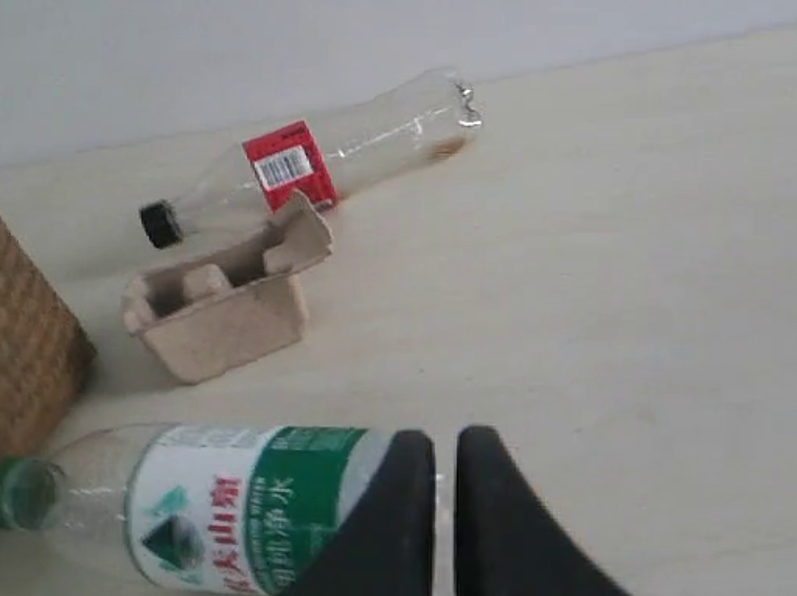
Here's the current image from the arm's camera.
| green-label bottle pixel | <208, 520> |
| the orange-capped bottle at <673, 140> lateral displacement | not in frame |
